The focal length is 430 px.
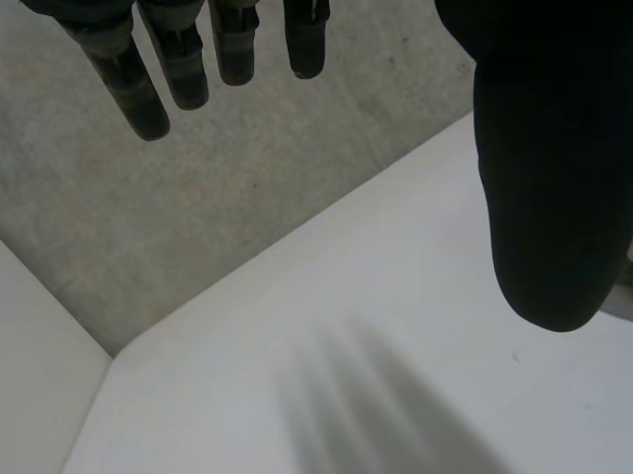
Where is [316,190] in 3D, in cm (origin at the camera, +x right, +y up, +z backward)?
(0.0, 8.0, -73.4)

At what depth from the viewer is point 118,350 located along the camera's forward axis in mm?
716

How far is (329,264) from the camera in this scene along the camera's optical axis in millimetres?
531

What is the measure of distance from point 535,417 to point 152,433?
0.355m

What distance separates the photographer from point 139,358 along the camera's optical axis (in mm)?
619

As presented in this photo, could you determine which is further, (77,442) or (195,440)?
(77,442)

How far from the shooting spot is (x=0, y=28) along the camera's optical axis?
58.2cm

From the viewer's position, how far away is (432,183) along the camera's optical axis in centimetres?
58.7

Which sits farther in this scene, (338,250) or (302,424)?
(338,250)

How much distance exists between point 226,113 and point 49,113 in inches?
9.89

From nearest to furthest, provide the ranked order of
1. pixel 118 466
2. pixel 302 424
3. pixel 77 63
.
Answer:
pixel 302 424, pixel 118 466, pixel 77 63

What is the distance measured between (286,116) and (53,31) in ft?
1.131

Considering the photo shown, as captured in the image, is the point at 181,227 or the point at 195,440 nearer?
the point at 195,440

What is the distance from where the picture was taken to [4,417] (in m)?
0.446

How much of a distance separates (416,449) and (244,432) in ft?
0.507

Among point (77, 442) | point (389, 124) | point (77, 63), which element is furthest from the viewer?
point (389, 124)

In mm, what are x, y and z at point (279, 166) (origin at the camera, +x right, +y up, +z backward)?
(-61, 117, -710)

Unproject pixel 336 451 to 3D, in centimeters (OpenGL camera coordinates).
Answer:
(1.2, -13.3, -26.0)

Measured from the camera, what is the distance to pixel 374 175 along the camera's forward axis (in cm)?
75.1

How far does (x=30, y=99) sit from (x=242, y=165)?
0.310 meters

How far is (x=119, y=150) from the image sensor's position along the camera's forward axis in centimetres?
64.8

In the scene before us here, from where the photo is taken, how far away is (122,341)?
712 mm

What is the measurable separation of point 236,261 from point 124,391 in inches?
10.33
